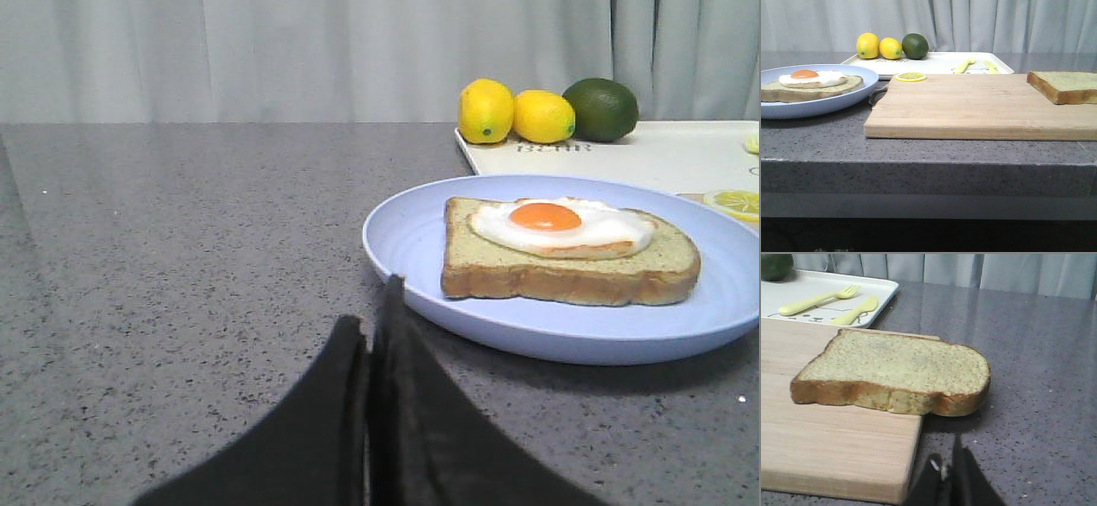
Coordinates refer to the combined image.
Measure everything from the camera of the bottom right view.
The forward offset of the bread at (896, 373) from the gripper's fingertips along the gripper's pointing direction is 0.174 m.
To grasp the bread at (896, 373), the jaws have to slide left.
